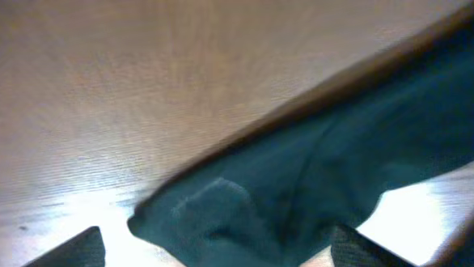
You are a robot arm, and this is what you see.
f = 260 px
forward end effector travel left to the dark garment at (241, 218) (inches):
3.6
end effector lateral offset to the dark garment at (241, 218) (inches):
right by 0.7
